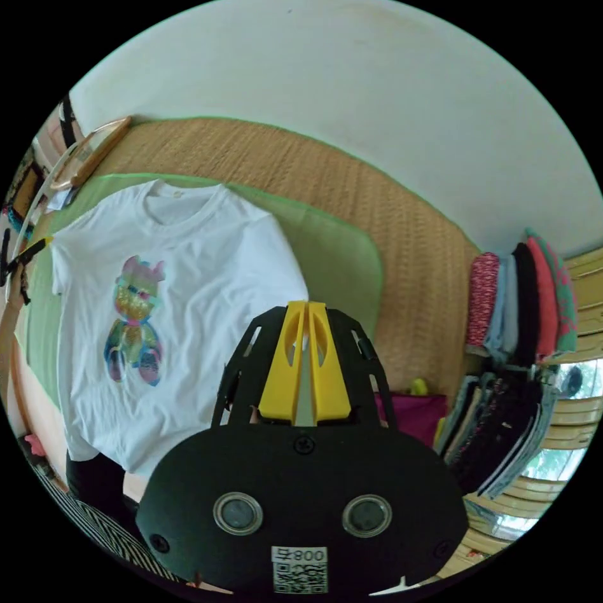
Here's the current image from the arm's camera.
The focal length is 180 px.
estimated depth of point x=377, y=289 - 46.8 centimetres
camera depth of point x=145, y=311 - 33.1 centimetres
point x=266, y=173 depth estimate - 44.5 centimetres
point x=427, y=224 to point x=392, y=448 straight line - 80.0 centimetres
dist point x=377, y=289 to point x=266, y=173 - 46.4 centimetres
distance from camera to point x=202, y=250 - 38.3 centimetres
